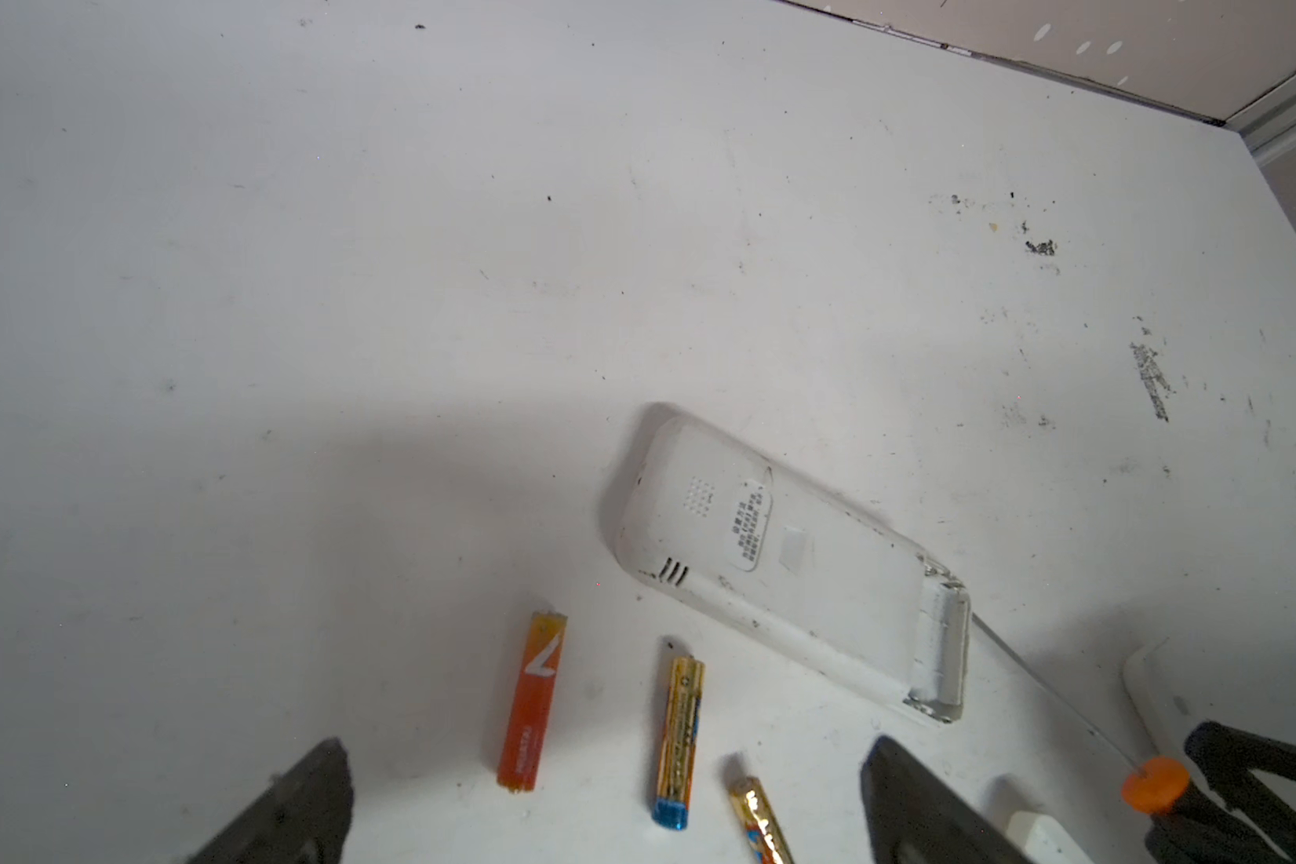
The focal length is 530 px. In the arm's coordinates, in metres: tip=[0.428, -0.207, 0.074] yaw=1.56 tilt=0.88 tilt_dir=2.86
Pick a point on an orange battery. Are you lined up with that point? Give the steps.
Orange battery: pixel (546, 632)
Spot straight below the gripper: (536, 736)
Gap right in the picture ≈ 0.002 m
Gap up in the picture ≈ 0.025 m
Picture right, in the arm's axes = (cos(yaw), sin(yaw)) = (cos(1.56), sin(1.56)) = (0.011, 1.000)
Picture up, in the arm's axes = (-sin(yaw), cos(yaw)) = (-1.000, 0.011)
Move = gap right × picture right + gap up × picture up = 0.002 × (0.011, 1.000) + 0.025 × (-1.000, 0.011) = (-0.025, 0.002) m
Target = tip + move = (0.428, -0.207) + (-0.025, 0.002) = (0.403, -0.205) m
Distance to move = √((-0.025)² + 0.002²) = 0.025 m
Lined up (within 0.02 m)? 0.025 ≥ 0.02, so no
